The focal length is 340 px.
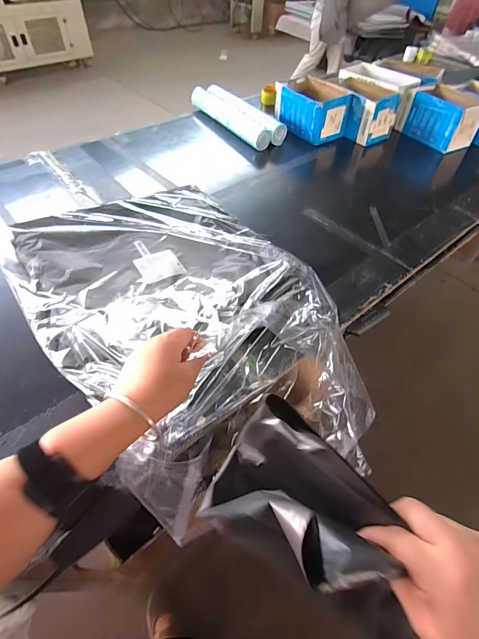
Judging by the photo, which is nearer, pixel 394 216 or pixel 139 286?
pixel 139 286

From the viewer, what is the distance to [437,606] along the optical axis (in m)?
0.226

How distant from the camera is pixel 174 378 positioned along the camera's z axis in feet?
1.132

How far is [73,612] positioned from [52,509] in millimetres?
1175

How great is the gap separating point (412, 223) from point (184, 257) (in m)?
0.748

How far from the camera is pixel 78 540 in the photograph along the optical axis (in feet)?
0.937

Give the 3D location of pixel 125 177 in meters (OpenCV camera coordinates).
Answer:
(-0.400, -0.498, 1.207)

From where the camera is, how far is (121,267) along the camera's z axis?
82.8cm

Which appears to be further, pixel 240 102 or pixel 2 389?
pixel 240 102

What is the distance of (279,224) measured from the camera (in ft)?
3.430

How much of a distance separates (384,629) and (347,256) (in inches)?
32.78

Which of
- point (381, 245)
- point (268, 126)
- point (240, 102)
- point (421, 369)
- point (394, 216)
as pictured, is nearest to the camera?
point (381, 245)

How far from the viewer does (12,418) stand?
62.1 cm

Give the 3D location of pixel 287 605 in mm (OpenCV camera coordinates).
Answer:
(158, 941, 1135)

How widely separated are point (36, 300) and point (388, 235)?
0.961m

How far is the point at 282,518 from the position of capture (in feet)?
0.766

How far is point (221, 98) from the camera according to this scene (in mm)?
1556

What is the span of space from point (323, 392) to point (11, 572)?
22.16 inches

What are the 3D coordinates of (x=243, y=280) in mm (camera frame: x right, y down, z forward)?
(8, -80, 699)

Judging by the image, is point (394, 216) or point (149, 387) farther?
point (394, 216)

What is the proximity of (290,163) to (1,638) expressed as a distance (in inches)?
66.52

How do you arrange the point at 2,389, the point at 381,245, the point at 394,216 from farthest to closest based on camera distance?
the point at 394,216 → the point at 381,245 → the point at 2,389

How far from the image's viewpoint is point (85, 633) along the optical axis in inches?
42.23
